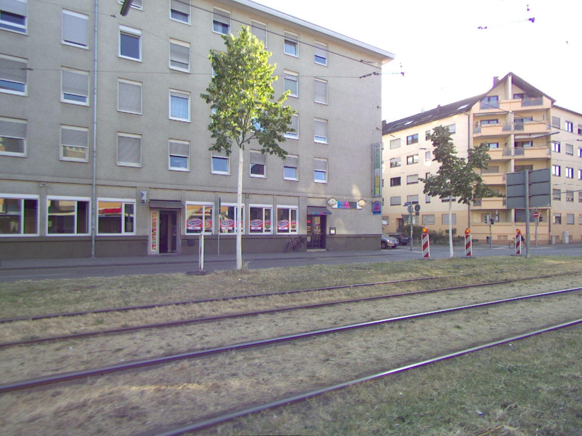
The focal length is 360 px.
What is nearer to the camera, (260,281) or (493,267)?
(260,281)

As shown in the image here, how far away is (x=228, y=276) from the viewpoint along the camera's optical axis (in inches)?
387

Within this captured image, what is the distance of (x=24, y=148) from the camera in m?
16.0

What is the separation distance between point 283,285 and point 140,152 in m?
13.5

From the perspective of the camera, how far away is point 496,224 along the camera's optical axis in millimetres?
42348

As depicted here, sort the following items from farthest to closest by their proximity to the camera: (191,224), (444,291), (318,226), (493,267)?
(318,226) > (191,224) > (493,267) > (444,291)

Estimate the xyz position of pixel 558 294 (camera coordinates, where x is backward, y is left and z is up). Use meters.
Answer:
(-8.31, -6.03, -1.66)

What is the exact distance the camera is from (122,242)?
1819 centimetres

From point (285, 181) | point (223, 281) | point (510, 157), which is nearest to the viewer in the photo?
point (223, 281)

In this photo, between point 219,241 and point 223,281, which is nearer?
point 223,281

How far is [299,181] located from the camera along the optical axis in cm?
2433

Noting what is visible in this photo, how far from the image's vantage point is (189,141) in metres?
20.2

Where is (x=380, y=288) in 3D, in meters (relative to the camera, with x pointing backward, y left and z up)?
(-8.88, -2.18, -1.66)

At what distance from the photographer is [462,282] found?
32.2ft

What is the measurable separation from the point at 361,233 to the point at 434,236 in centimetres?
2088

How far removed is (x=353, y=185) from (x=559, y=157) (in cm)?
3409

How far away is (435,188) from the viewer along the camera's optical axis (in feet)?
50.5

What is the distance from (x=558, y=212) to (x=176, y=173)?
152 ft

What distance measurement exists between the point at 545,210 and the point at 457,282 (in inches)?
1652

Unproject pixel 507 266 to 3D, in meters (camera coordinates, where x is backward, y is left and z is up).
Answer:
(-13.76, -8.13, -1.75)

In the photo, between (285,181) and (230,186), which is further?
(285,181)

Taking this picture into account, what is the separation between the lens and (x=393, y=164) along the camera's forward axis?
5468 cm

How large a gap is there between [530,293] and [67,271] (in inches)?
548
